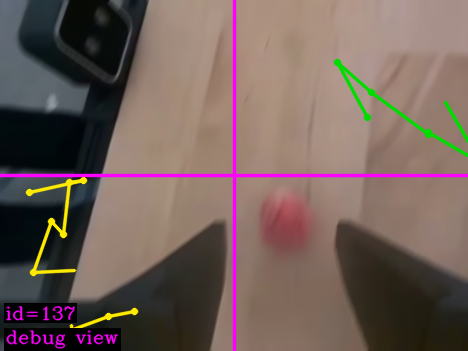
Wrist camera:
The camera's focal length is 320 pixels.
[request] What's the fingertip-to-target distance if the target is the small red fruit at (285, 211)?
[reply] 0.037 m.
